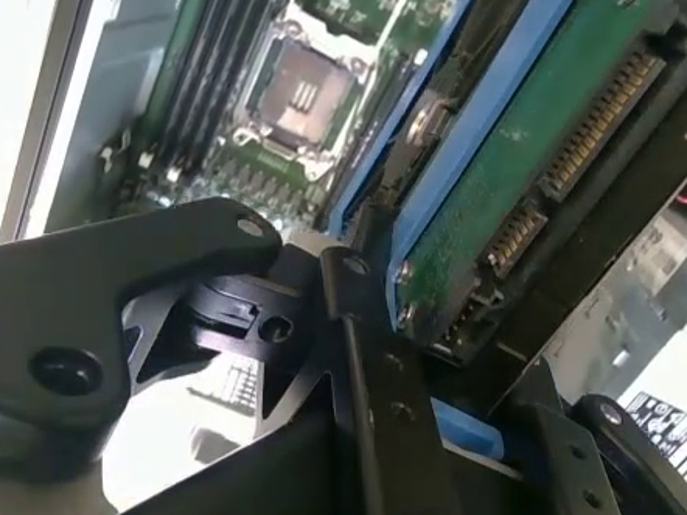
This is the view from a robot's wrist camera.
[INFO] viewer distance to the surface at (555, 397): 4 inches
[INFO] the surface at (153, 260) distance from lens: 4 inches
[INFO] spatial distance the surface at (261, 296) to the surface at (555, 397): 2 inches
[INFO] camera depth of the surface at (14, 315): 3 inches
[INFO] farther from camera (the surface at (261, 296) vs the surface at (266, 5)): the surface at (266, 5)
